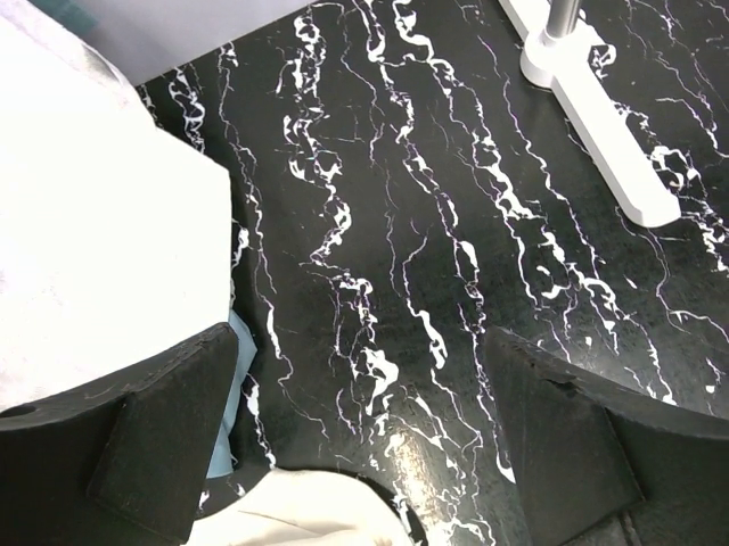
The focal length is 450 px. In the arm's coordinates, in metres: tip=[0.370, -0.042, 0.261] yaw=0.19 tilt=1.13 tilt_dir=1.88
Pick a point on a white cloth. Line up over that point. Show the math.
White cloth: at (304, 506)
Going straight down, the gripper lands at: (428, 369)
Gap right in the image ≈ -0.105 m
Gap up in the image ≈ -0.115 m
Image right, in the arm's axes = (cos(yaw), sin(yaw)) = (cos(0.19), sin(0.19)) = (0.982, 0.189)
Image up, in the arm's axes = (-sin(yaw), cos(yaw)) = (-0.189, 0.982)
Move = gap right × image right + gap up × image up = -0.105 × (0.982, 0.189) + (-0.115) × (-0.189, 0.982) = (-0.081, -0.133) m
Target = tip + move = (0.370, -0.042) + (-0.081, -0.133) = (0.289, -0.175) m
Distance to move = √((-0.081)² + (-0.133)²) = 0.156 m
Already lined up (within 0.02 m)? 0.156 ≥ 0.02, so no
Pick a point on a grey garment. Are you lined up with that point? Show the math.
Grey garment: at (221, 463)
Going straight down, the gripper lands at: (428, 369)
Gap right in the image ≈ -0.183 m
Gap up in the image ≈ -0.085 m
Image right, in the arm's axes = (cos(yaw), sin(yaw)) = (cos(0.19), sin(0.19)) = (0.982, 0.189)
Image up, in the arm's axes = (-sin(yaw), cos(yaw)) = (-0.189, 0.982)
Move = gap right × image right + gap up × image up = -0.183 × (0.982, 0.189) + (-0.085) × (-0.189, 0.982) = (-0.164, -0.118) m
Target = tip + move = (0.370, -0.042) + (-0.164, -0.118) = (0.206, -0.160) m
Distance to move = √((-0.164)² + (-0.118)²) = 0.202 m
Lined up (within 0.02 m)? 0.202 ≥ 0.02, so no
